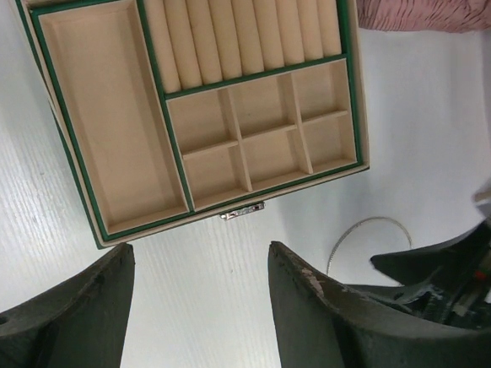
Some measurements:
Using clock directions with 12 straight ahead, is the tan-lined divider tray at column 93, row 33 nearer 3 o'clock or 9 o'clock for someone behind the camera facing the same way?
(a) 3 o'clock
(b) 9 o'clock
b

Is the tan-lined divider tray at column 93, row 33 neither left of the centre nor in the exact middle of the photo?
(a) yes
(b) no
b

